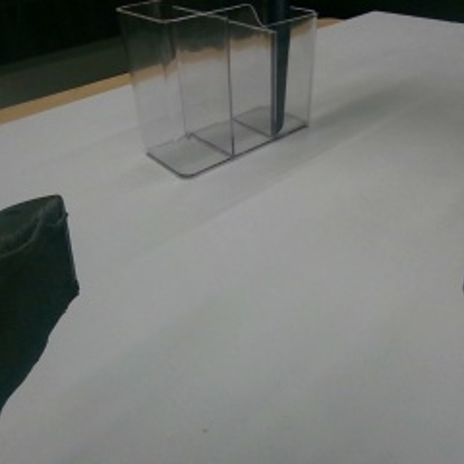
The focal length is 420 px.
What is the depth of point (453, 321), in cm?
18.8
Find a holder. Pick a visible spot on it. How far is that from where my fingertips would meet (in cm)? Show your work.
Where the fingertips would meet: pixel (277, 239), depth ~ 11.2 cm
Holder: pixel (221, 66), depth ~ 26.6 cm
Ahead = object depth - fingertip depth = 26.6 - 11.2 = 15.4 cm
Right of the fingertips ~ -2.2 cm
Down from the fingertips ~ -10.7 cm
Distance = sqrt(ahead**2 + right**2 + down**2) = sqrt(15.4**2 + (-2.2)**2 + (-10.7)**2) = 18.9 cm
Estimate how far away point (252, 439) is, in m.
0.15
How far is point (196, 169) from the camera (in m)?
0.30
